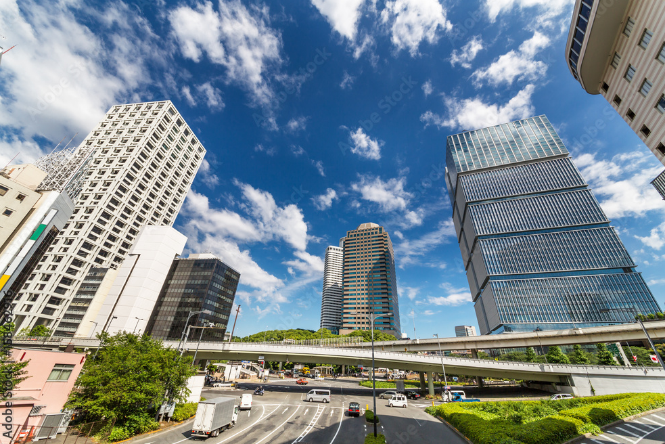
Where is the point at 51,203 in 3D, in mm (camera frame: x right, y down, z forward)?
(-29446, -1984, 26438)

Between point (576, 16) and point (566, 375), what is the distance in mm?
59550

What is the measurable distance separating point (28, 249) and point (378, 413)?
43084 mm

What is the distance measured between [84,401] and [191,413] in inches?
465

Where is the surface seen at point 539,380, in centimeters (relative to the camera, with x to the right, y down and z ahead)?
(4153, 3164, 5121)

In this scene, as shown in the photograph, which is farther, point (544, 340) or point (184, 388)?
point (544, 340)

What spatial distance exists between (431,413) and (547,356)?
173 ft

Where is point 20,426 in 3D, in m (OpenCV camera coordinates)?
(-23.79, 15.58, 19.16)

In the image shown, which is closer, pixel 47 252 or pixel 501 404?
pixel 501 404

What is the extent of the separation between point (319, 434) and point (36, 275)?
95553 millimetres

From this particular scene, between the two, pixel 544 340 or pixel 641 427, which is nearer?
pixel 641 427

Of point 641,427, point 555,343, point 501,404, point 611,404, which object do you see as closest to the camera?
point 641,427

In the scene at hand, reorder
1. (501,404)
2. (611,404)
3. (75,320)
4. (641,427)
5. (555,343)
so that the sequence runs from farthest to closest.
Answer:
(75,320)
(555,343)
(501,404)
(611,404)
(641,427)

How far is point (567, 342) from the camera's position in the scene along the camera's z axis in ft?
188

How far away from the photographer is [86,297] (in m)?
77.2

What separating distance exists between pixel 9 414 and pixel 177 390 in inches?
455

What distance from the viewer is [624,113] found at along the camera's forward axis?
32615 millimetres

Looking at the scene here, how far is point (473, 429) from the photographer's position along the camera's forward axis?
69.0 ft

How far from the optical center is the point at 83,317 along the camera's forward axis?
74961mm

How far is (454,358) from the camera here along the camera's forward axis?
50.6 meters

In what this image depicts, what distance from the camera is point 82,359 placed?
24.8 metres

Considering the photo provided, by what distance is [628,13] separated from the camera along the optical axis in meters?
28.6

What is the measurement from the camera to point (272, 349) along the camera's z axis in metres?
54.0
